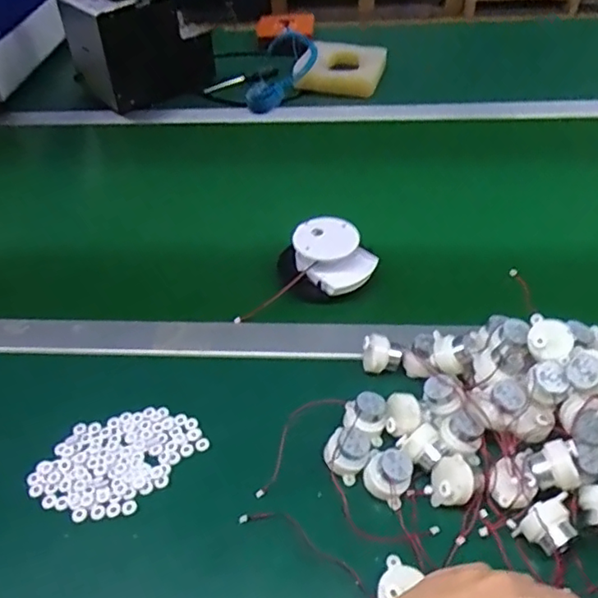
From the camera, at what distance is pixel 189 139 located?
2.937 ft

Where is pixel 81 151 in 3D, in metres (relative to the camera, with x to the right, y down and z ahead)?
(-0.336, -0.228, 0.905)

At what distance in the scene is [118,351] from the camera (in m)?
0.539

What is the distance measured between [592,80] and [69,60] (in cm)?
86.0

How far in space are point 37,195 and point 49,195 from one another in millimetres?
30

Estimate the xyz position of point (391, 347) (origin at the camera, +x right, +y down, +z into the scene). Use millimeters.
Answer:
(78, 41, 495)

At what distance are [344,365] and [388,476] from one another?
0.125 meters

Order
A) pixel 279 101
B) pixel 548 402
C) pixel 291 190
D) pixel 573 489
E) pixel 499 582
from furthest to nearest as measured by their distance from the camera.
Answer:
pixel 291 190 > pixel 279 101 > pixel 548 402 > pixel 573 489 > pixel 499 582

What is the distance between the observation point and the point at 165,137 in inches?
35.19

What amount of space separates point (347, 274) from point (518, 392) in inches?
8.16

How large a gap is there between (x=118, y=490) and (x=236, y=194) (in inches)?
26.00

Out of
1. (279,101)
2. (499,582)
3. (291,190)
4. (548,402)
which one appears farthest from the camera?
(291,190)

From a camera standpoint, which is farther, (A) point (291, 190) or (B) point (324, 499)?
(A) point (291, 190)

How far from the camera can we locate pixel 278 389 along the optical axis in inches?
19.20

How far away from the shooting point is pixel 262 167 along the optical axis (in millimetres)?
947

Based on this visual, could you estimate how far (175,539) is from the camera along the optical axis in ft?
1.372

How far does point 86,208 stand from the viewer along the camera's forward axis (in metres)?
1.044

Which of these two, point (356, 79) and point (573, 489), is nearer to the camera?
point (573, 489)

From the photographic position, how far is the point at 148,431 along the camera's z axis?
1.540 ft

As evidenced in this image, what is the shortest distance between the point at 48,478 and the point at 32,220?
70.5 cm

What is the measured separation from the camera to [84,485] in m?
0.440

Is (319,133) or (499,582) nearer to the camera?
(499,582)

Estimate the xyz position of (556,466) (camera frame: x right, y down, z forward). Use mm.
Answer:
(173, 112, 392)
